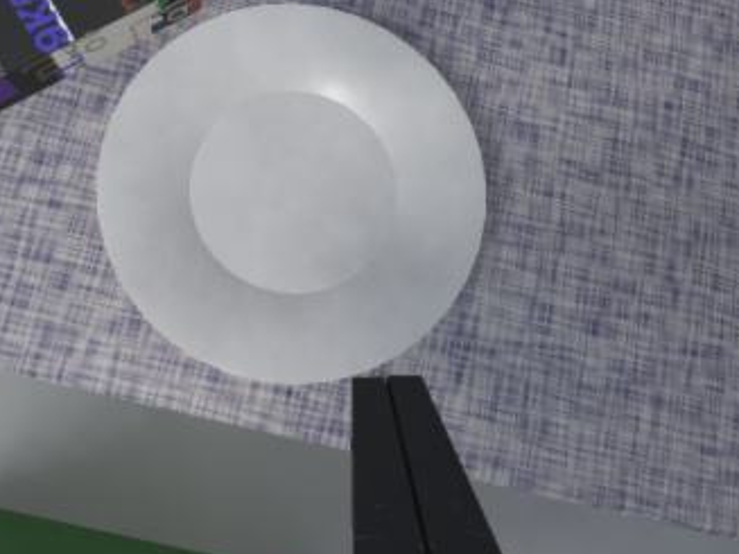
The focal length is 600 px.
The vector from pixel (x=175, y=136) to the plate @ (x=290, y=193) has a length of 5 centimeters.
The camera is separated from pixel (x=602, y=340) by 25 centimeters.
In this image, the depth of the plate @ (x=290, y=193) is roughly 22 centimeters.
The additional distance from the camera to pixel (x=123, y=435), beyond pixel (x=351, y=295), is 83 centimeters.
